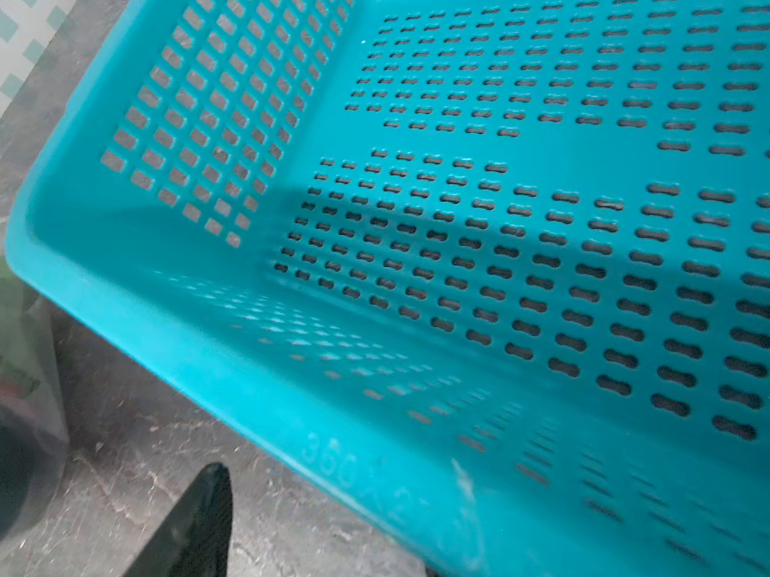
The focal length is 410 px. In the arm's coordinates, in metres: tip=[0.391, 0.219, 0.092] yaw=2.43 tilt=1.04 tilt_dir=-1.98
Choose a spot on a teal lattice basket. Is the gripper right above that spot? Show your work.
Teal lattice basket: pixel (474, 188)
Going straight down, the gripper lands at: (408, 493)
Error right in the image ≈ 0.045 m
Error up in the image ≈ 0.114 m
Image right, in the arm's axes = (cos(yaw), sin(yaw)) = (cos(2.43), sin(2.43)) = (-0.757, 0.653)
Image up, in the arm's axes = (-sin(yaw), cos(yaw)) = (-0.653, -0.757)
Move = error right × image right + error up × image up = 0.045 × (-0.757, 0.653) + 0.114 × (-0.653, -0.757) = (-0.109, -0.057) m
New position = tip + move = (0.391, 0.219) + (-0.109, -0.057) = (0.282, 0.162) m
Distance to move = √((-0.109)² + (-0.057)²) = 0.123 m
Lined up (within 0.02 m)? 0.123 ≥ 0.02, so no
